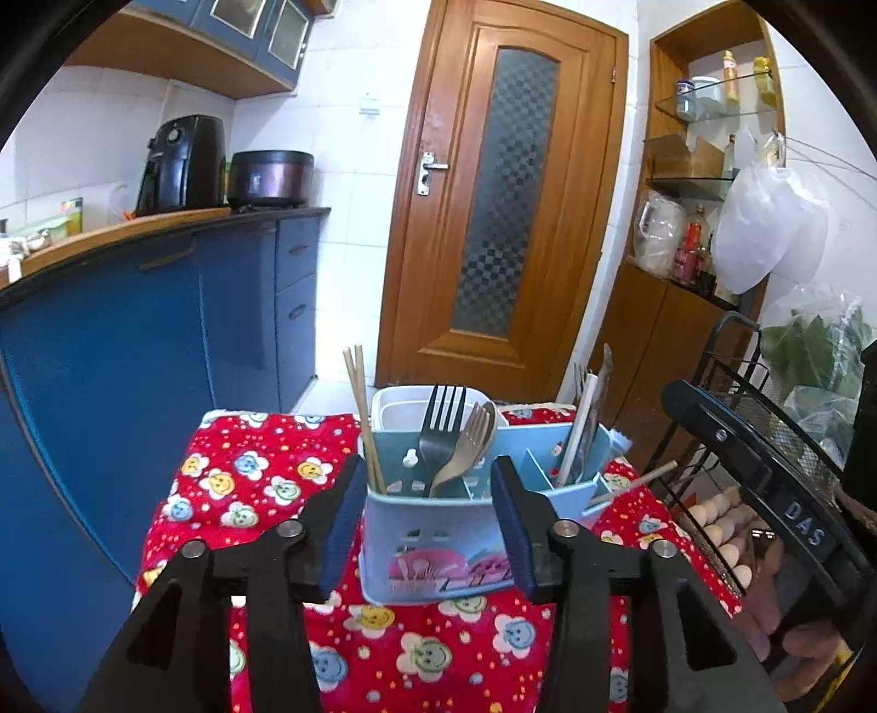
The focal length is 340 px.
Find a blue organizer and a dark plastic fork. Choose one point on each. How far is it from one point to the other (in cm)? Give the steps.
Blue organizer: pixel (427, 550), depth ≈ 18.9 cm
Dark plastic fork: pixel (439, 436), depth ≈ 21.9 cm
Offset across the image ≈ 6.8 cm
Depth offset = 21.9 − 18.9 = 3.0 cm
Distance = √(offset across the image² + depth offset²) = √(6.8² + 3.0²) = 7.4 cm
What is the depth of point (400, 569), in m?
0.197
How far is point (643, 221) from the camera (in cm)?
96.5
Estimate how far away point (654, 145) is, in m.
0.811
